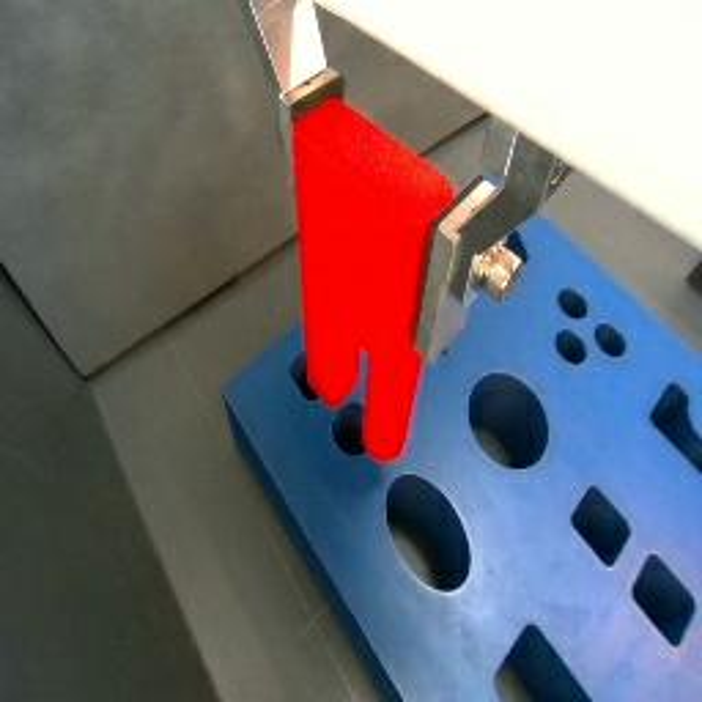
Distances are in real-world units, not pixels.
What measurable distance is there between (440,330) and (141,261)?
0.754 feet

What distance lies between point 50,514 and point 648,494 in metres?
0.28

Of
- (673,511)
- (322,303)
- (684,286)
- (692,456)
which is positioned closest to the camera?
(322,303)

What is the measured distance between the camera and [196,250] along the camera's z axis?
0.987 ft

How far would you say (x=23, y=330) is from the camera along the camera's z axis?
23.9 cm

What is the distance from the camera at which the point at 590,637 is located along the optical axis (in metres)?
0.18

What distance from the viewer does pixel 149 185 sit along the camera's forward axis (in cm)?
28.1

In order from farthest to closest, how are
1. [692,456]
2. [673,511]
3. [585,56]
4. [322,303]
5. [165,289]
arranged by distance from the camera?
1. [165,289]
2. [692,456]
3. [673,511]
4. [322,303]
5. [585,56]

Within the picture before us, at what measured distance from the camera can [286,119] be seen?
137 mm

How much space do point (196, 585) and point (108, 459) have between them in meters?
0.08

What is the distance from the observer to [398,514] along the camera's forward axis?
0.25 meters

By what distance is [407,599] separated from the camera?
18.7cm

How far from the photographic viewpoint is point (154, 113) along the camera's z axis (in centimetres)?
27.8

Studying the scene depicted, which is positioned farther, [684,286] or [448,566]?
[684,286]

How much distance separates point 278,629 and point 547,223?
25.9 cm

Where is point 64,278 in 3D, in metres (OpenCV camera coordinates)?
(-0.172, -0.035, 0.263)

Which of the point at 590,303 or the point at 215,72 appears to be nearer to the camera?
the point at 590,303

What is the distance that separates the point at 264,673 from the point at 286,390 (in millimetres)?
107

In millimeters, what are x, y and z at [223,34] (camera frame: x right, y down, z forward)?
(-82, -166, 294)

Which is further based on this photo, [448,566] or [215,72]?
[215,72]

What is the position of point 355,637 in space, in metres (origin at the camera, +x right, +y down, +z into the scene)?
(0.006, 0.100, 0.202)

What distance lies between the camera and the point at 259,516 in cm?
24.8

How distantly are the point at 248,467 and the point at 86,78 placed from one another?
20.3 centimetres
